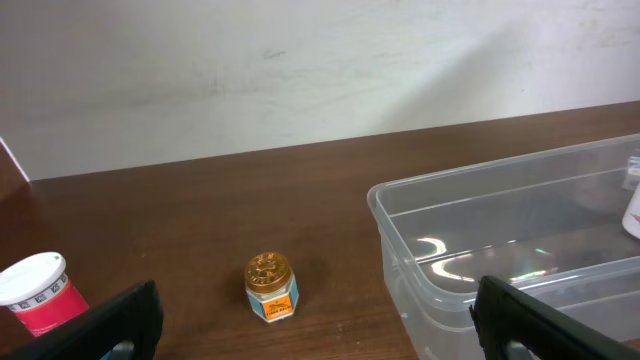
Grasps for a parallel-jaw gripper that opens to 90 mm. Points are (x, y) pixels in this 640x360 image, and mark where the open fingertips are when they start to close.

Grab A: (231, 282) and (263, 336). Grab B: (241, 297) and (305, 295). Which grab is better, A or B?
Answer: B

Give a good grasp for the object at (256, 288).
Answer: [[238, 304], [306, 281]]

